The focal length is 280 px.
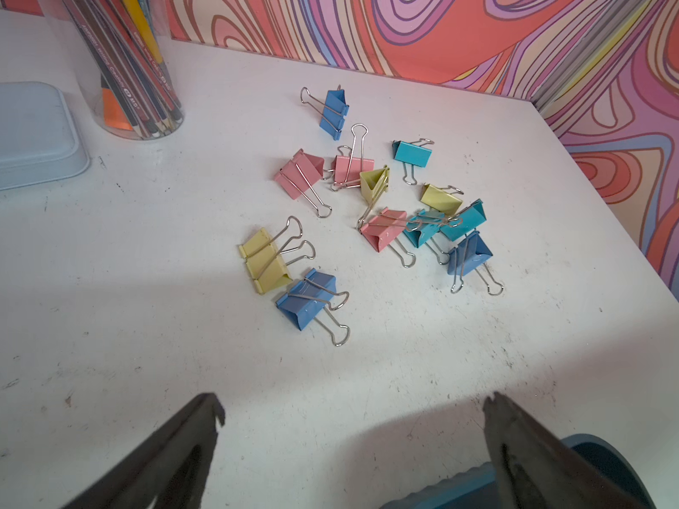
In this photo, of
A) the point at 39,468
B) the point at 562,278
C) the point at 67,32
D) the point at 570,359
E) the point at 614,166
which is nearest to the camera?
the point at 39,468

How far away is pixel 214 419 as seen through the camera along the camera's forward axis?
101 mm

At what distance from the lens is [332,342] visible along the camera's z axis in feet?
0.877

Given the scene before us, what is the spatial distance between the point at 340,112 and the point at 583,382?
426mm

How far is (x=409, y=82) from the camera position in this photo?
0.529m

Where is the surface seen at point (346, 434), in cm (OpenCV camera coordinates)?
(0.6, 13.8, 23.6)

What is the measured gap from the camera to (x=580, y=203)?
0.512m

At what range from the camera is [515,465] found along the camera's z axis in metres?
0.079

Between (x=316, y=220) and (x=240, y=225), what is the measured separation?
8.2 centimetres

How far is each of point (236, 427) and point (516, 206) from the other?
0.472 meters

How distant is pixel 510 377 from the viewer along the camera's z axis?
11.98 inches

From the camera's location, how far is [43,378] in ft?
0.658

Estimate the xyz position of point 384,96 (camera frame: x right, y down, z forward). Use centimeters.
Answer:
(7.7, -25.3, 48.1)

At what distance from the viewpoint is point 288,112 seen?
39.3 cm

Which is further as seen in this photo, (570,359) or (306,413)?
(570,359)

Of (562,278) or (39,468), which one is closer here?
(39,468)

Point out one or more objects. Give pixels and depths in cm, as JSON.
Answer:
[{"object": "blue clip", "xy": [308, 297], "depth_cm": 25.5}, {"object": "yellow clip", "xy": [264, 259], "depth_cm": 27.0}]

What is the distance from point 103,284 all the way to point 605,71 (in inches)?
36.06
